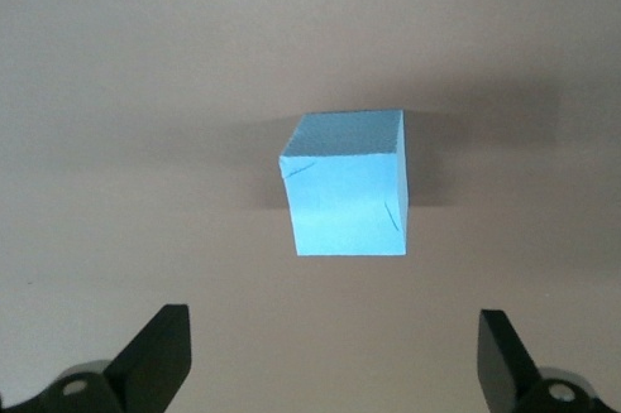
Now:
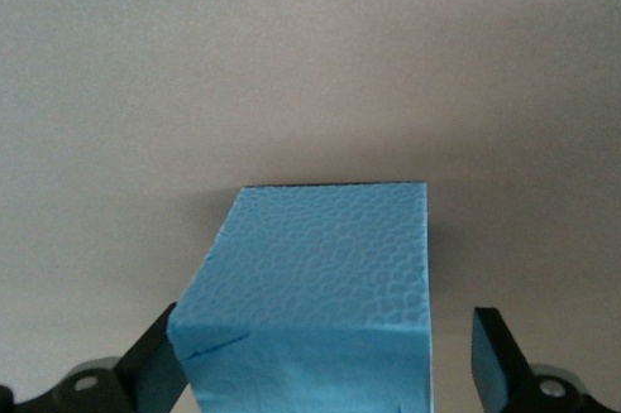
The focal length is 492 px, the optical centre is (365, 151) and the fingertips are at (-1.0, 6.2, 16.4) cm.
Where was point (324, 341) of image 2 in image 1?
[349, 166]
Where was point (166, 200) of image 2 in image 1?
[258, 122]
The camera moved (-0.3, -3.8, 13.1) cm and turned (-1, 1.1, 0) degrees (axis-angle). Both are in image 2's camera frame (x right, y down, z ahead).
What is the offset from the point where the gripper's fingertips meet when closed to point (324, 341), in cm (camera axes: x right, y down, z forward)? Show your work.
Same point in image 1: (349, 166)
Lens distortion: small
With the camera's turn undone = (349, 166) rotated by (1, -1.1, 0) degrees = (340, 157)
Parallax in y = 157 - 341 = -184 px
Pixels from centre = 157 - 151 = 6 px
Depth = (focal length · move down - pixels from centre · move ahead) / parallax = (492 · (-3.8) - 6 · 13.1) / (-184) = (-1869.6 - 78.6) / (-184) = -1948.2 / (-184) = 10.6 cm
Right of the camera = (x - centre x) · depth / focal length = (324 - 365) · 10.6 / 492 = -0.9 cm
Down from the camera = (y - centre y) · depth / focal length = (341 - 151) · 10.6 / 492 = 4.1 cm
Offset = (right, down, depth) - fingertips = (-0.9, 4.1, 10.6) - (-1.0, 6.2, 16.4) = (0.1, -2.1, -5.8) cm
Between the fingers? no
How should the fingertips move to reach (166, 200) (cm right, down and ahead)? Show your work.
Same point in image 1: (258, 122)
Lens distortion: small
With the camera's turn undone = (258, 122) rotated by (1, -1.1, 0) degrees = (248, 113)
Parallax in y = 113 - 200 = -87 px
Pixels from centre = 113 - 151 = -38 px
Depth = (focal length · move down - pixels from centre · move ahead) / parallax = (492 · (-3.8) - (-38) · 13.1) / (-87) = (-1869.6 - (-497.8)) / (-87) = -1371.8 / (-87) = 15.8 cm
Right of the camera = (x - centre x) · depth / focal length = (166 - 365) · 15.8 / 492 = -6.4 cm
Down from the camera = (y - centre y) · depth / focal length = (200 - 151) · 15.8 / 492 = 1.6 cm
Offset = (right, down, depth) - fingertips = (-6.4, 1.6, 15.8) - (-1.0, 6.2, 16.4) = (-5.4, -4.6, -0.6) cm
Between the fingers? no
